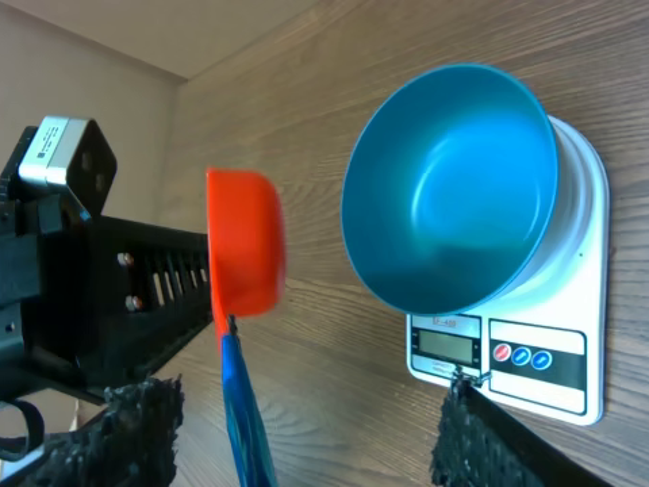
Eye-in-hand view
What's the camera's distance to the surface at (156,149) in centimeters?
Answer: 94.1 cm or so.
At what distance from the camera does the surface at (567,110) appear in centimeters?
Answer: Around 33.1 cm.
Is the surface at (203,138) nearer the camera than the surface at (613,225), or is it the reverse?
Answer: Should be the surface at (613,225).
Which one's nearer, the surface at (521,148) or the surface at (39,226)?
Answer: The surface at (39,226) is closest.
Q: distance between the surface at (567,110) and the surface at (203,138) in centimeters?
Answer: Close to 64.7 cm.
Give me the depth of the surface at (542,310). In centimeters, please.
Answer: It's 30.6 cm away.
